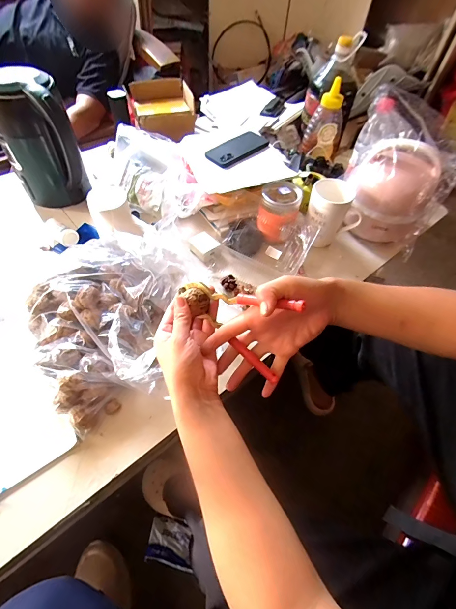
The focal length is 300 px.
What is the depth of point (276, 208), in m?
0.608
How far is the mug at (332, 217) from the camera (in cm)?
64.8
